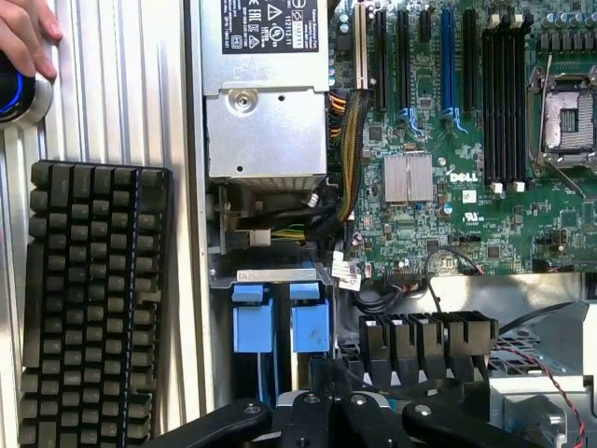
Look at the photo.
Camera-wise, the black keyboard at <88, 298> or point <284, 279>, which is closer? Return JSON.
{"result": "point <284, 279>"}
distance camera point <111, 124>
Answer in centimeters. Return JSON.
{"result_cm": 36.2}
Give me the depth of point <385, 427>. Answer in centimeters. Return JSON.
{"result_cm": 9.1}
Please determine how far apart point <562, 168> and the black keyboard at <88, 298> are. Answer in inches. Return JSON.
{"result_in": 18.2}
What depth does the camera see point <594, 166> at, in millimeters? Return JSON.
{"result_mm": 343}
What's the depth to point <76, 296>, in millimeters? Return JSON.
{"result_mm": 333}
